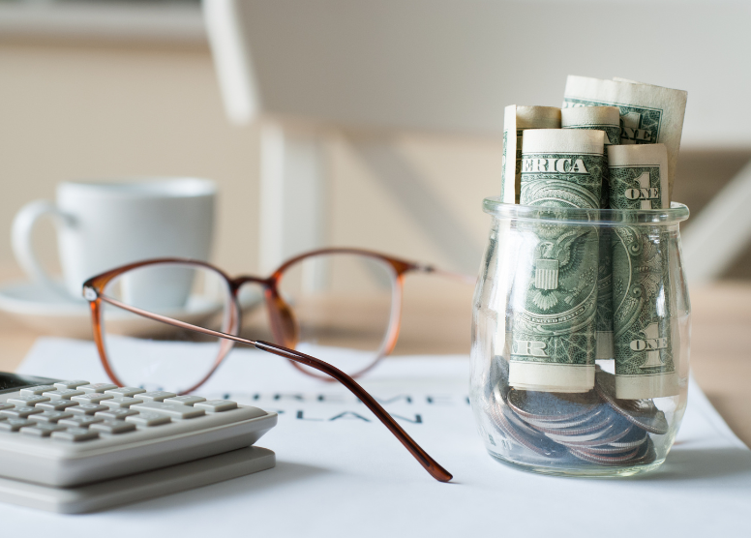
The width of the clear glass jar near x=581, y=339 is 5.7 cm.
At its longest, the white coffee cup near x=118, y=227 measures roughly 8.7 cm.
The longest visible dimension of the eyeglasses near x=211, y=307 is 15.0 cm.
